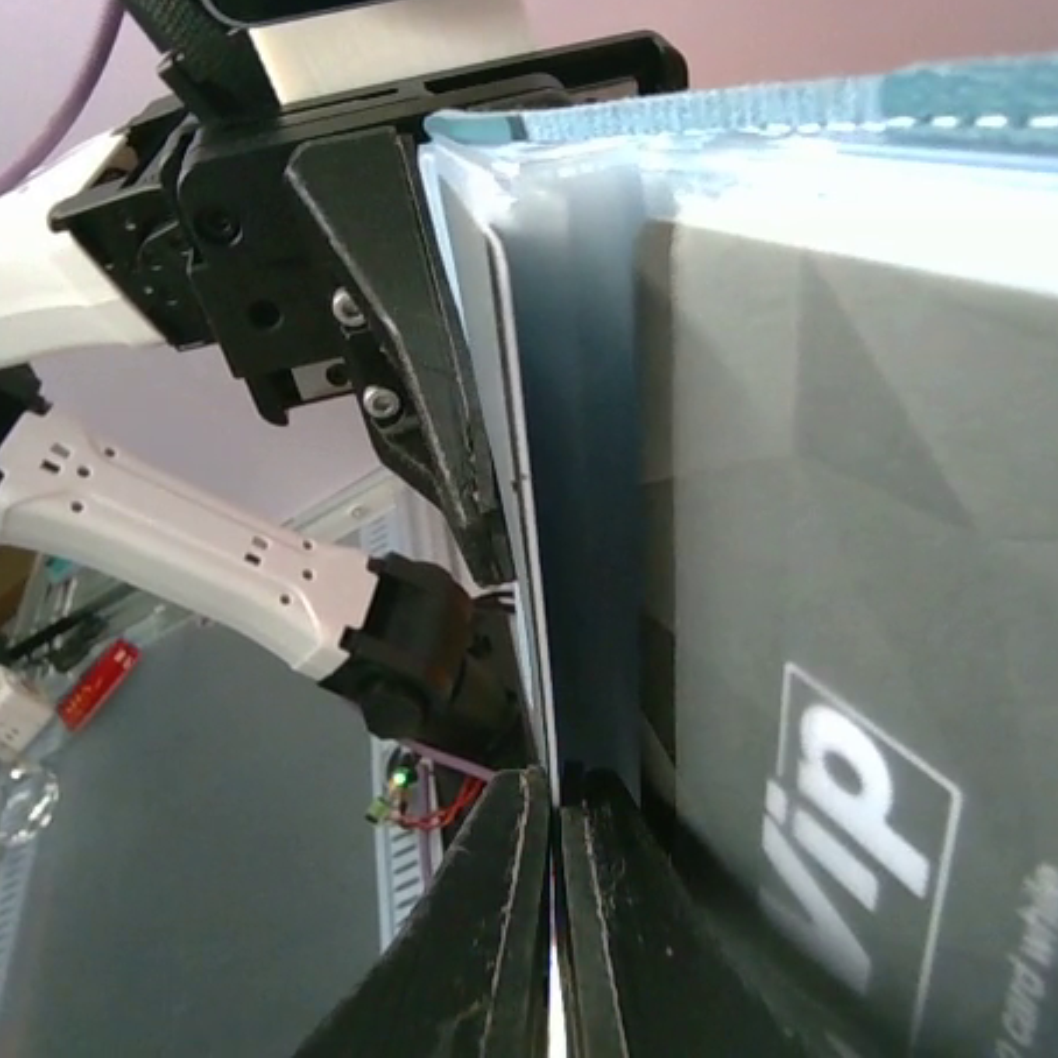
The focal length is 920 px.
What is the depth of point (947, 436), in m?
0.06
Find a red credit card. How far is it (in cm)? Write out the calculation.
Position in the image: (99, 683)
Opposite edges: (63, 723), (131, 644)
Apparent size = sqrt((131 - 63)**2 + (723 - 644)**2) = 104 px
Actual size ~ 9.1 cm
Distance from the camera = focal length * actual size / apparent size = 920 * 9.1 / 104 = 80.5 cm
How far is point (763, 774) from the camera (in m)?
0.09
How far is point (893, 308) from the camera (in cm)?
6.3
